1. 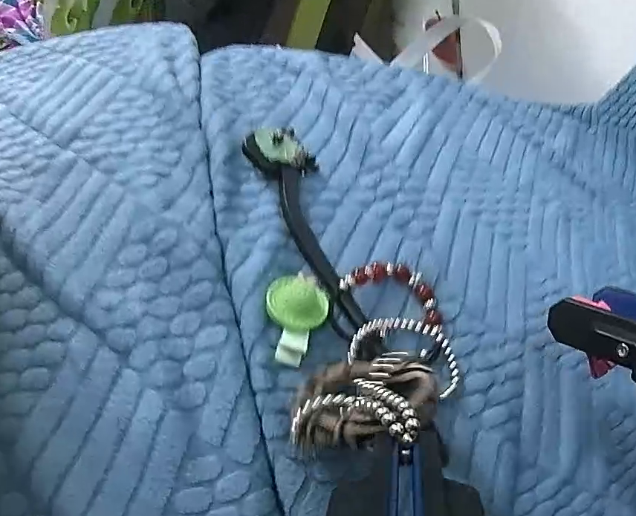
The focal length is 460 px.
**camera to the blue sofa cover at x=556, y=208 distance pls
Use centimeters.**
around 28.2 centimetres

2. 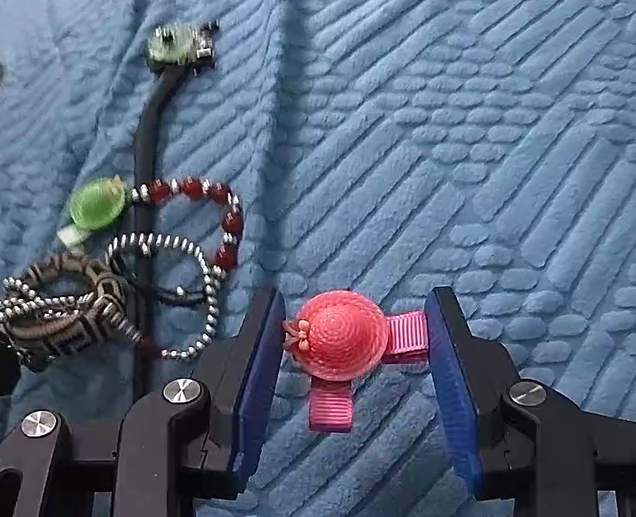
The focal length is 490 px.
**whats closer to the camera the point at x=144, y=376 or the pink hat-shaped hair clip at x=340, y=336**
the pink hat-shaped hair clip at x=340, y=336

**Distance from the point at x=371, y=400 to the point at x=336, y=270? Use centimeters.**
around 4.5 centimetres

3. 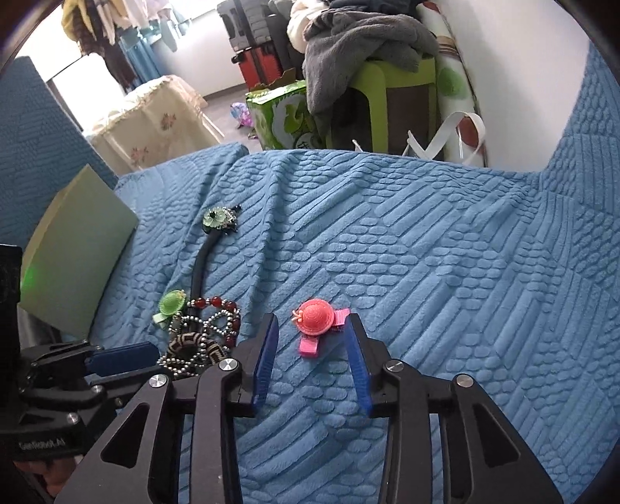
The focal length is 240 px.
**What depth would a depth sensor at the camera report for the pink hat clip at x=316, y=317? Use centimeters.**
around 13.9 centimetres

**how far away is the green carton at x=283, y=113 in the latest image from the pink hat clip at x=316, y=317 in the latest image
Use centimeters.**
around 62.6 centimetres

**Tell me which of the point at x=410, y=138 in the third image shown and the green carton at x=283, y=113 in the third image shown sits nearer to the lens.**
the point at x=410, y=138 in the third image shown

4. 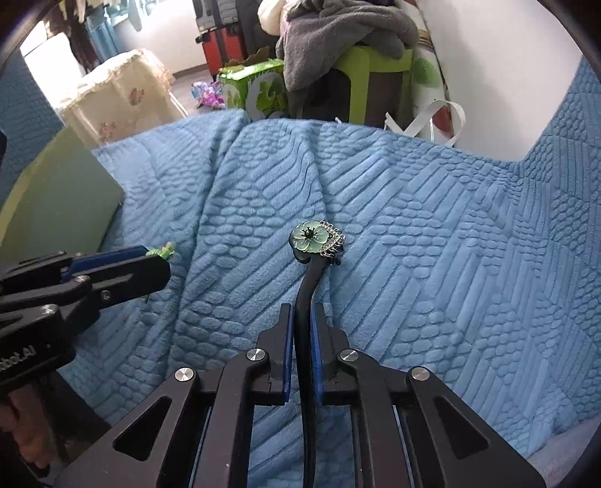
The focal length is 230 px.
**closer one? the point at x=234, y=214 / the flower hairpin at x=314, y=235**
the flower hairpin at x=314, y=235

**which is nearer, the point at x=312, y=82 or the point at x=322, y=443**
the point at x=322, y=443

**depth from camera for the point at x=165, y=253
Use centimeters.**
around 11.3 centimetres

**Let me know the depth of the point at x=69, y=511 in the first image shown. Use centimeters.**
around 11.9 centimetres

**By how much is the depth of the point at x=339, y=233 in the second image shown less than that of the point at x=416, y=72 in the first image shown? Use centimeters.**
15.2 centimetres

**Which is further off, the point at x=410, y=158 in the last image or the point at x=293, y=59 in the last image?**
the point at x=293, y=59 in the last image

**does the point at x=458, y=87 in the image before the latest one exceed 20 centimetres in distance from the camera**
yes

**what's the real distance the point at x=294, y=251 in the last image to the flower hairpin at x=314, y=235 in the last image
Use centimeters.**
around 1.5 centimetres

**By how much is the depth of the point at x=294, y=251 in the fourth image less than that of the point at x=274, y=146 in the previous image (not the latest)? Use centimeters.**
51.1 centimetres

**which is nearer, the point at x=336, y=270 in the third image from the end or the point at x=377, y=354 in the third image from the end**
the point at x=377, y=354 in the third image from the end

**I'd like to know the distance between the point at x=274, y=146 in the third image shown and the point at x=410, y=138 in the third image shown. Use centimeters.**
around 39.9 centimetres

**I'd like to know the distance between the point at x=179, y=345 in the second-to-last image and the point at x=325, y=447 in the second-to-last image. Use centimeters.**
around 11.3 centimetres

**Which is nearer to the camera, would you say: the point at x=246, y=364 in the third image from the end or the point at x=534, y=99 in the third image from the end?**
the point at x=246, y=364 in the third image from the end

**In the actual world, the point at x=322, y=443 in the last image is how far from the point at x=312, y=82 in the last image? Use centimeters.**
around 58.4 centimetres

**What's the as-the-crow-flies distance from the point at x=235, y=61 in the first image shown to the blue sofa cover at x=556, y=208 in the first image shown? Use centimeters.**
around 23.2 centimetres

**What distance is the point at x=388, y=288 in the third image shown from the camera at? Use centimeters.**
around 15.2 centimetres

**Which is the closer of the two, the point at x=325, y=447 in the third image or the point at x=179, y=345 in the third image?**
the point at x=325, y=447 in the third image

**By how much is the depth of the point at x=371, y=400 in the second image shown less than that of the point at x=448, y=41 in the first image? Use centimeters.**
48.6 centimetres

